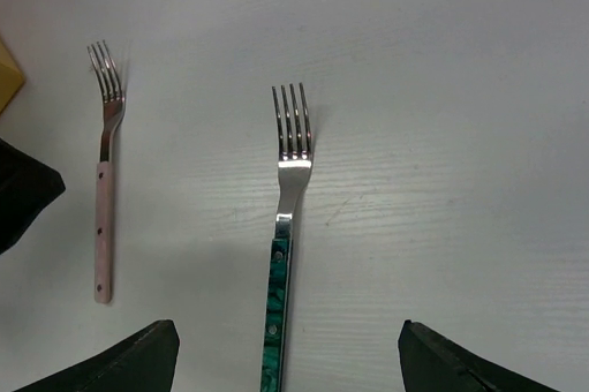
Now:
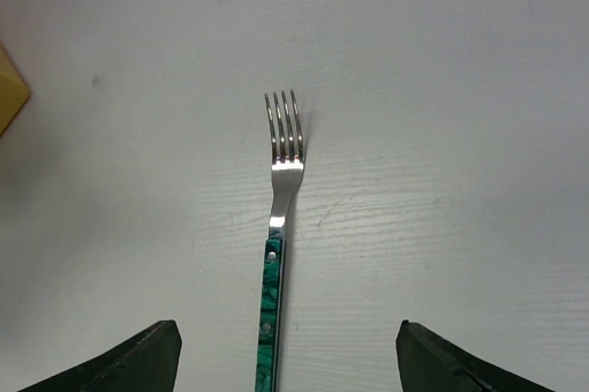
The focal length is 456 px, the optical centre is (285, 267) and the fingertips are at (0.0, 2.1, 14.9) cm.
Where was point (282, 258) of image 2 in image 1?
[289, 258]
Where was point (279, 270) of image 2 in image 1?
[286, 270]
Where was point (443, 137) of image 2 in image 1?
[456, 136]
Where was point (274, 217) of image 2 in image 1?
[281, 215]
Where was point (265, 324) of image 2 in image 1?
[271, 326]
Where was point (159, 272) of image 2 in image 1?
[162, 270]
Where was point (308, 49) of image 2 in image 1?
[317, 39]
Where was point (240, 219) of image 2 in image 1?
[245, 216]
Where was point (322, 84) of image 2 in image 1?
[331, 77]
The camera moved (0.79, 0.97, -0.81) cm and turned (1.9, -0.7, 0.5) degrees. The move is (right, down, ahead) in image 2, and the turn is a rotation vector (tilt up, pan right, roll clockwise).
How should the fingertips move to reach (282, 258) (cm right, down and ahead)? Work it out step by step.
Same point in image 1: (289, 258)
Lens distortion: small
With the camera's turn undone = (289, 258) rotated by (-1.9, 0.7, -0.5) degrees = (295, 273)
Parallax in y = 273 - 258 = 15 px
Pixels from centre = 273 - 267 = 6 px
Depth = (focal length * move down - pixels from centre * move ahead) / parallax = (456 * 0.97 - 6 * (-0.81)) / 15 = (442.32 - (-4.86)) / 15 = 447.18 / 15 = 29.8 cm
Right of the camera = (x - centre x) * depth / focal length = (282 - 285) * 29.8 / 456 = -0.2 cm
Down from the camera = (y - centre y) * depth / focal length = (258 - 267) * 29.8 / 456 = -0.6 cm
Offset = (right, down, depth) - fingertips = (-0.2, -0.6, 29.8) - (0.0, 2.1, 14.9) = (-0.2, -2.7, 14.9) cm
Would closing now pinch that exact spot? no
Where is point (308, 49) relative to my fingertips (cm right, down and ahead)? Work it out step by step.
Same point in image 1: (317, 39)
Lens distortion: small
With the camera's turn undone = (317, 39) rotated by (-1.9, 0.7, -0.5) degrees = (320, 57)
Parallax in x = 320 - 308 = 12 px
Pixels from centre = 320 - 285 = 35 px
Depth = (focal length * move right - pixels from centre * move ahead) / parallax = (456 * 0.79 - 35 * (-0.81)) / 12 = (360.24 - (-28.35)) / 12 = 388.59 / 12 = 32.4 cm
Right of the camera ~ 1.6 cm
Down from the camera ~ -15.6 cm
Offset = (right, down, depth) - fingertips = (1.6, -15.6, 32.4) - (0.0, 2.1, 14.9) = (1.6, -17.7, 17.5) cm
Would closing now pinch that exact spot? no
